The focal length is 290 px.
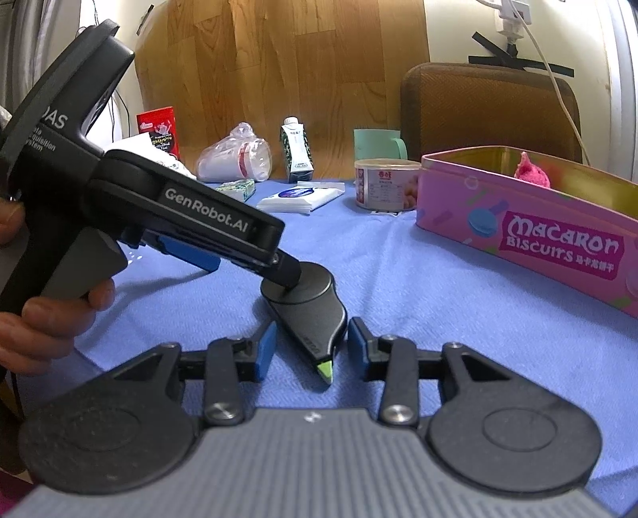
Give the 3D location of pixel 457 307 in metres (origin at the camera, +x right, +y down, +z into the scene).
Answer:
(0.093, 0.033, 0.168)

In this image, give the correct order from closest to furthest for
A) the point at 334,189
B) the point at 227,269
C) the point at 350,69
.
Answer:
the point at 227,269, the point at 334,189, the point at 350,69

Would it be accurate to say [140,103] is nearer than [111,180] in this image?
No

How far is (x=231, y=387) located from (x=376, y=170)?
303mm

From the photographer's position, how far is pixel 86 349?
0.147m

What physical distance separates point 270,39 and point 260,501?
69.5 cm

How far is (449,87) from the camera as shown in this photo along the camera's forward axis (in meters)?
0.419

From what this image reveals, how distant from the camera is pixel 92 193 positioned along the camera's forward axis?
8.6cm

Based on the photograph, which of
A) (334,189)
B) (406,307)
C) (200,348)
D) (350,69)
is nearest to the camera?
(200,348)

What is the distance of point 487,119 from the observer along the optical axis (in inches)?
16.26

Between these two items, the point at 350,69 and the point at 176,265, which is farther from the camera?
the point at 350,69

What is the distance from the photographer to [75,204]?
8.9 cm

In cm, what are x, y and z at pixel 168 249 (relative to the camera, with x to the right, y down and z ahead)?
(-10.8, -0.4, 20.8)

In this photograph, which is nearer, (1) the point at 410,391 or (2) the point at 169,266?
(1) the point at 410,391

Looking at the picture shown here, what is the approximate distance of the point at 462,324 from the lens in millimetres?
153

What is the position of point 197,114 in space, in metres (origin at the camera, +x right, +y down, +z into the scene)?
(-0.286, -0.357, 0.653)

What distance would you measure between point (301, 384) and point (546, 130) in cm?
57.1

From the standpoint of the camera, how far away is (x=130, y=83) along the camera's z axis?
672 mm

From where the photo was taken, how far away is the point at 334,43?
0.474 meters

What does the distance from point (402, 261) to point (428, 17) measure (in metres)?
0.501

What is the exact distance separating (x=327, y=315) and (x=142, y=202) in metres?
0.098

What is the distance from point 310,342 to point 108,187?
10.7 cm

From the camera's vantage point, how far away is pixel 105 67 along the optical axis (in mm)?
82
